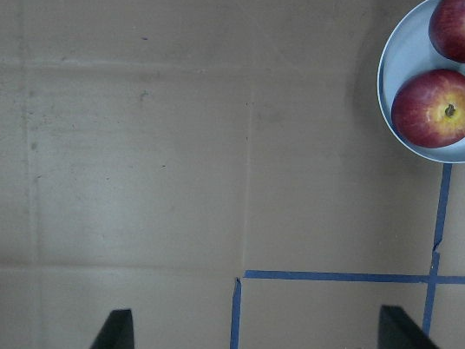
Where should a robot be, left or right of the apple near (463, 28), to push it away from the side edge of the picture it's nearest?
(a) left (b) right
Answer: b
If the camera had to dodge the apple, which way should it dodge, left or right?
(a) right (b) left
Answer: b
